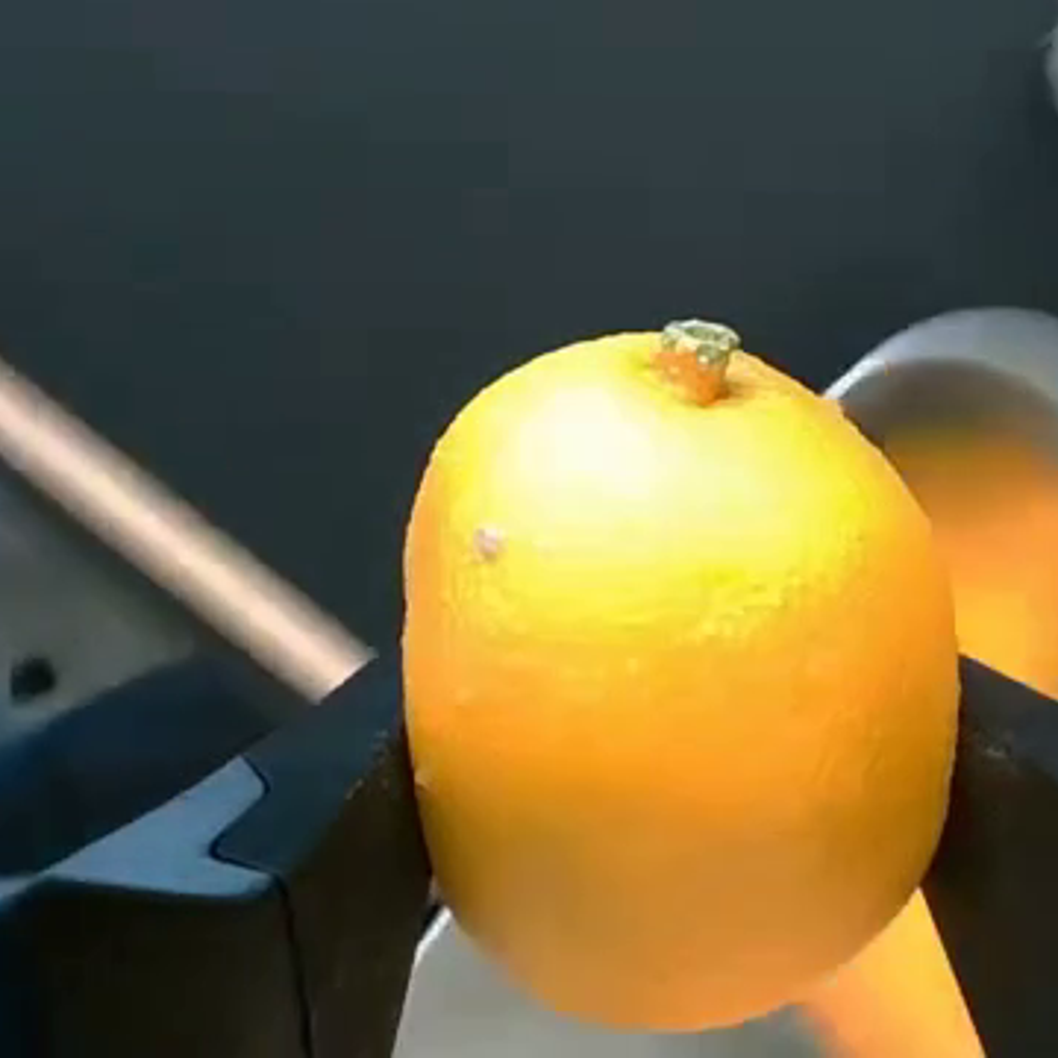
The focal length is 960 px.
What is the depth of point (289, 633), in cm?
29.9
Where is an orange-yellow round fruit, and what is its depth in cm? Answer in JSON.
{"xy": [677, 662], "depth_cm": 7.1}
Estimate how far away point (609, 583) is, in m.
0.07
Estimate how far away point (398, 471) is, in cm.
27.7
